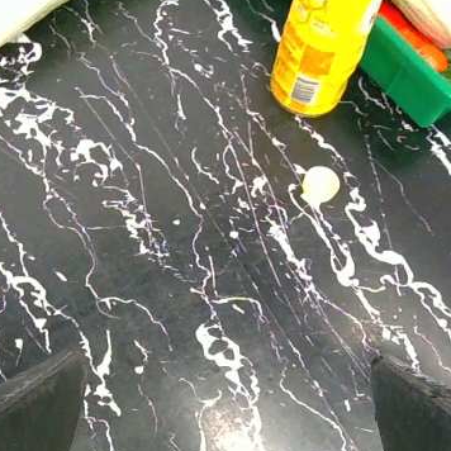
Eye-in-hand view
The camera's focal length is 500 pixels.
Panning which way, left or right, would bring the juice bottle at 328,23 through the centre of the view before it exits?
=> right
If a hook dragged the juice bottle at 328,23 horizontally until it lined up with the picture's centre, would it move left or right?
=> left
